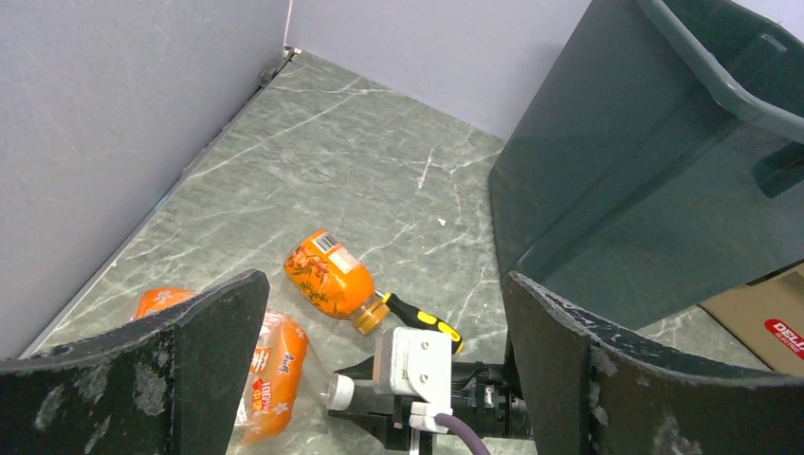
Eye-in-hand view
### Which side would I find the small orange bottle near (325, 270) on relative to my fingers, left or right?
From what I can see, left.

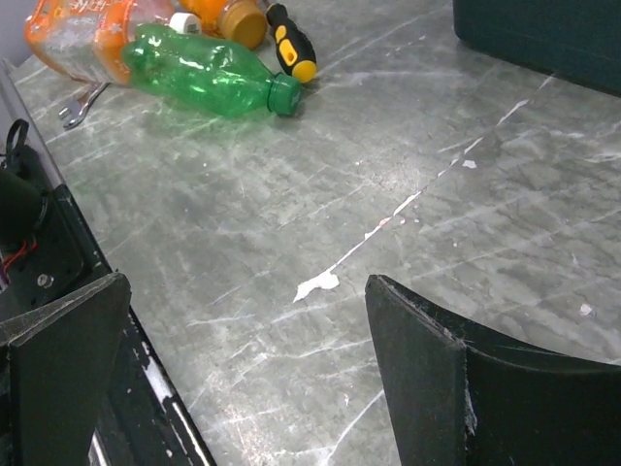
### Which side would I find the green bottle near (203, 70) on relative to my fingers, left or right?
From what I can see, left.

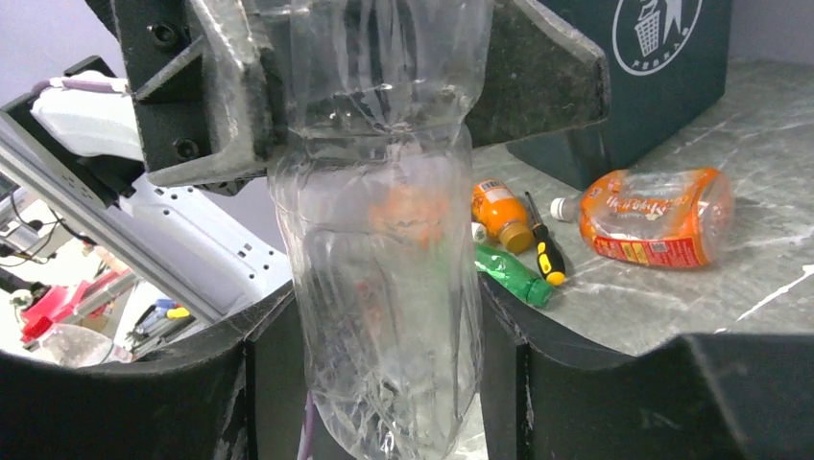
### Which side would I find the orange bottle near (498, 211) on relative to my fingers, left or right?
From what I can see, right.

